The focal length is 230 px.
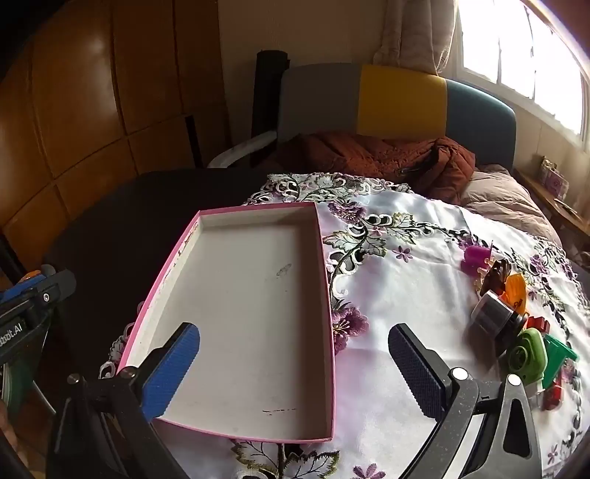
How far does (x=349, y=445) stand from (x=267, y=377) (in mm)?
91

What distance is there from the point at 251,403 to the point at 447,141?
34.76 inches

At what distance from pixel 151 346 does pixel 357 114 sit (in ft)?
3.29

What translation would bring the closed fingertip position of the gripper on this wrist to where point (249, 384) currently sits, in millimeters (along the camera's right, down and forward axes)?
(-39, 71, 40)

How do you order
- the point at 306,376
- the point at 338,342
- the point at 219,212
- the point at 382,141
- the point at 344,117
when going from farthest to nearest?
1. the point at 344,117
2. the point at 382,141
3. the point at 219,212
4. the point at 338,342
5. the point at 306,376

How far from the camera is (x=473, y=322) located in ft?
0.64

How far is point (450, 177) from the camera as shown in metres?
0.53

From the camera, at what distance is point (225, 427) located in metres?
0.14

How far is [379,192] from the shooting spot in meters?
0.41

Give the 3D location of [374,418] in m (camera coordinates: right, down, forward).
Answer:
(0.065, 0.130, 0.142)

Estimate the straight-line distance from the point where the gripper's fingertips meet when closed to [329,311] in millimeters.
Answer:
66

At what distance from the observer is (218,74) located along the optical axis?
1026 millimetres

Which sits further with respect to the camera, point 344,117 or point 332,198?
point 344,117

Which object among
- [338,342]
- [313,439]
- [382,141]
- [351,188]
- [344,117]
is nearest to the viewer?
[313,439]

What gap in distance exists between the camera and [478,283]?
22.5cm

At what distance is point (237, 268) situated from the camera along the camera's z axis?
276mm

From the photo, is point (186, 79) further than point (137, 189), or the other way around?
point (186, 79)

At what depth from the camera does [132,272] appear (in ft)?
0.94

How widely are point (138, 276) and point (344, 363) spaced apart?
30.1cm

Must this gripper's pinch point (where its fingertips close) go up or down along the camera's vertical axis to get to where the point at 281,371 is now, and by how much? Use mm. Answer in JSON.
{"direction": "down", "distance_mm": 61}

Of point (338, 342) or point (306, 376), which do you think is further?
point (338, 342)

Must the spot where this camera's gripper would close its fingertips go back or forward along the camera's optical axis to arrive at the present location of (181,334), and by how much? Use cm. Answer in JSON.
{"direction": "back", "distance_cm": 3.7}

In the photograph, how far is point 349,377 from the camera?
172 mm

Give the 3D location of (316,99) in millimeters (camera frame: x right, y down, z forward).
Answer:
(101, -703, 823)

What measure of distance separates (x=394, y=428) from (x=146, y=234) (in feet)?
1.53

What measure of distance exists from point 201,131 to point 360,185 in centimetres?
112.1

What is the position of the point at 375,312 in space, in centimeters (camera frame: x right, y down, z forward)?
(8.5, 5.7, 22.1)
